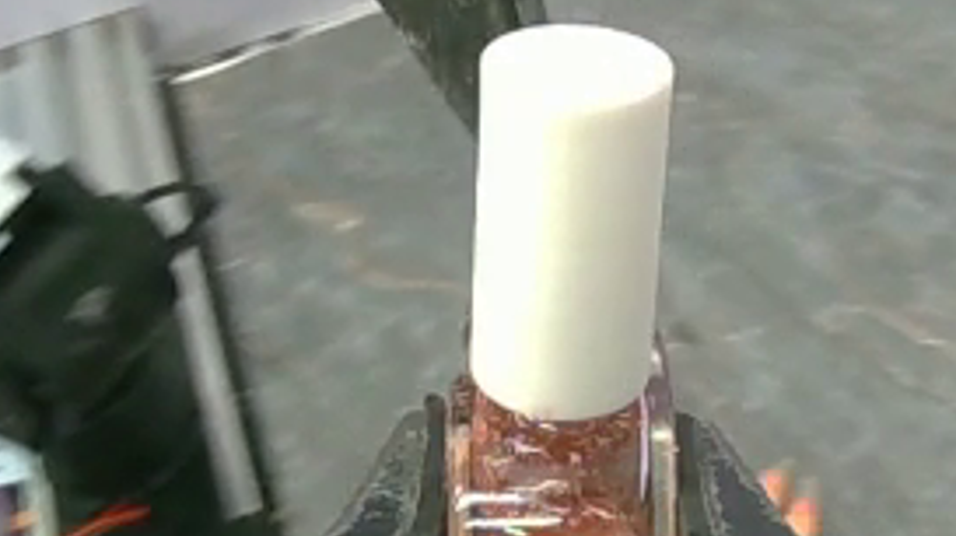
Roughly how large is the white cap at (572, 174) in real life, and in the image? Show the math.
Physical size ≈ 3.3 cm
Opposite edges: (561, 419), (579, 27)
Size in pixels = √((579 − 561)² + (419 − 27)²) = 392 px
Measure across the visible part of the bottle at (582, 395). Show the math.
Physical size ≈ 1.9 cm
Opposite edges: (453, 395), (667, 395)
Size in pixels = 667 − 453 = 214 px
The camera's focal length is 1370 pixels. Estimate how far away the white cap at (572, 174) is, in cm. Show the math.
Distance from the camera = focal length × physical size ÷ size in pixels = 1370 × 3.3 ÷ 392 = 11.5 cm
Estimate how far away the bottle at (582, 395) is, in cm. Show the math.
Distance from the camera = focal length × physical size ÷ size in pixels = 1370 × 1.9 ÷ 214 = 12.2 cm
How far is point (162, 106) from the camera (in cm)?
73.8
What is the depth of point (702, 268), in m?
0.622
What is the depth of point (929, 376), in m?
0.570
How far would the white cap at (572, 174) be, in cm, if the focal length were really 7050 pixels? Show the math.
Distance from the camera = focal length × physical size ÷ size in pixels = 7050 × 3.3 ÷ 392 = 59.3 cm
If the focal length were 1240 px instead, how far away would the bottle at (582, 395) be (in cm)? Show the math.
Distance from the camera = focal length × physical size ÷ size in pixels = 1240 × 1.9 ÷ 214 = 11.0 cm
